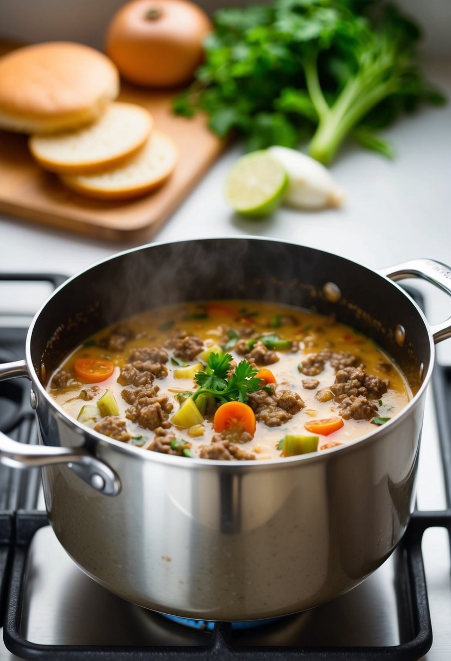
To pick up the lime half, how wide is it across? Round it. -> 5 cm
To pick up the parsley bunch near x=226, y=382, how wide is it across? Round it. -> 4 cm
Please identify which of the parsley bunch near x=226, y=382 and the sliced bread round near x=94, y=141 is nearest the camera. -> the parsley bunch
nearer the camera? the lime half or the carrot slice near x=235, y=417 -> the carrot slice
